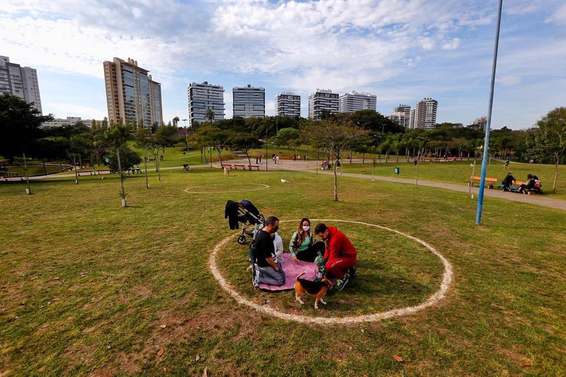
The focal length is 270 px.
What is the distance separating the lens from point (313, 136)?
24828 mm

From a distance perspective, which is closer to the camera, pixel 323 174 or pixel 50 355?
pixel 50 355

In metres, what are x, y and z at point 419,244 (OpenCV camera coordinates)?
(5.24, 2.13, 10.19)

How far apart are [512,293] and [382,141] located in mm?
75574

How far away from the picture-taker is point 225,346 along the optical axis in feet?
16.2

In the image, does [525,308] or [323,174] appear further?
[323,174]

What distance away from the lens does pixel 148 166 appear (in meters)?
60.3

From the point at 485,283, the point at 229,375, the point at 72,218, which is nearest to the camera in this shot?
the point at 229,375

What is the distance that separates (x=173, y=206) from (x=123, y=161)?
27403 millimetres

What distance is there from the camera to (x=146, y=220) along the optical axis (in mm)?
13258

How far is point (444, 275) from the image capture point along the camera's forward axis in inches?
305

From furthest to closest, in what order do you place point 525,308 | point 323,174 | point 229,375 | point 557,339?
point 323,174 → point 525,308 → point 557,339 → point 229,375

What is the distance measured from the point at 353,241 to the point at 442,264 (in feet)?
9.76

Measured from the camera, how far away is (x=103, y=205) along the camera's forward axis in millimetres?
16609

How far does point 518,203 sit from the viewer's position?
17.9 metres

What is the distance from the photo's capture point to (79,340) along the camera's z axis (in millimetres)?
5066

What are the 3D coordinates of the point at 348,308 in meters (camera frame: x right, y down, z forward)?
(1.50, 2.75, 6.09)

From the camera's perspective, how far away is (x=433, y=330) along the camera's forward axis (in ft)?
17.7

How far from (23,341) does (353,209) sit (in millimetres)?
14010

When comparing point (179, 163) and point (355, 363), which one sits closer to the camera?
point (355, 363)

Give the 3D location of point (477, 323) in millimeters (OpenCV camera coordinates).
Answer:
(4127, 2851, 5633)

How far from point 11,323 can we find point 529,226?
18740 mm

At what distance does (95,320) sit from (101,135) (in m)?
67.9
